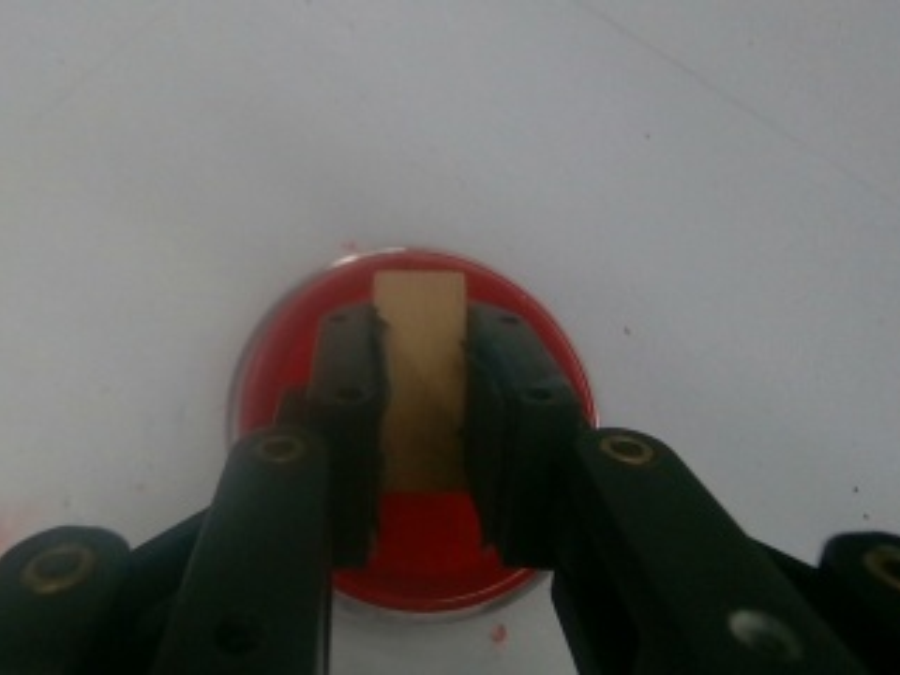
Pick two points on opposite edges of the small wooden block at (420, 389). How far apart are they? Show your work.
Physical span ≈ 3.6 cm
Edge pixels: (420, 271), (420, 490)
Span in pixels = 490 - 271 = 219 px
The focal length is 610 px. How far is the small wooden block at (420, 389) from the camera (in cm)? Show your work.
Depth = focal length · physical span / span in pixels = 610 · 3.6 / 219 = 10.0 cm
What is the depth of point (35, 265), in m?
0.143
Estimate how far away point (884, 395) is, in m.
0.159
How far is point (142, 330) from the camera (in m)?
0.142
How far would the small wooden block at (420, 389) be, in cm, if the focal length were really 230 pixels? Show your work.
Depth = focal length · physical span / span in pixels = 230 · 3.6 / 219 = 3.8 cm
